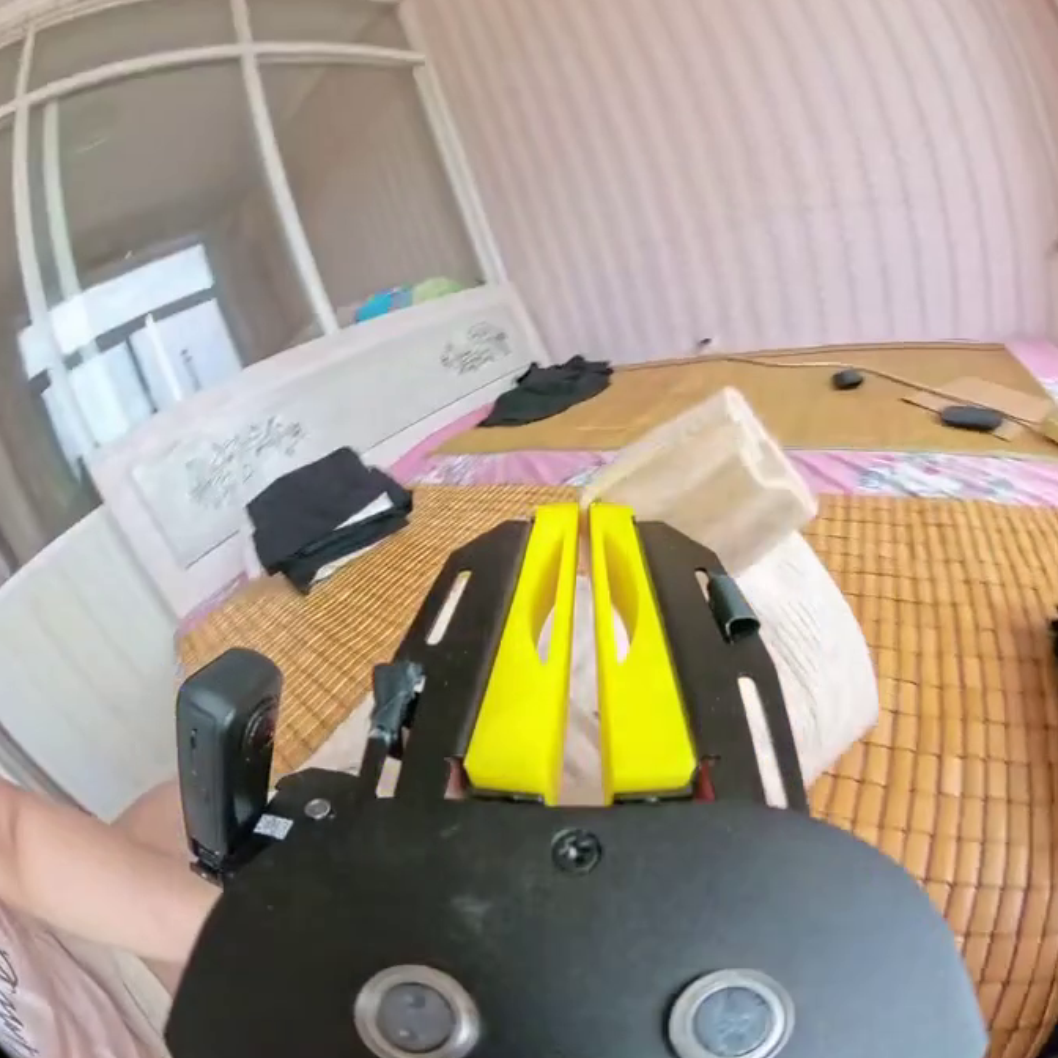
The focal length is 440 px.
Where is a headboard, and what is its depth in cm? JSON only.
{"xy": [180, 487], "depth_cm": 92.3}
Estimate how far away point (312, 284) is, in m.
1.238
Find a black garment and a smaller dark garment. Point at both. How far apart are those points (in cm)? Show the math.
Black garment: at (301, 518), depth ≈ 79.6 cm
Smaller dark garment: at (542, 392), depth ≈ 160.0 cm
Offset across the image ≈ 61.9 cm
Depth offset = 160.0 - 79.6 = 80.4 cm
Distance = sqrt(offset across the image^2 + depth offset^2) = sqrt(61.9^2 + 80.4^2) = 101.5 cm
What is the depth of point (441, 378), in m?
1.601
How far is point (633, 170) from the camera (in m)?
1.379
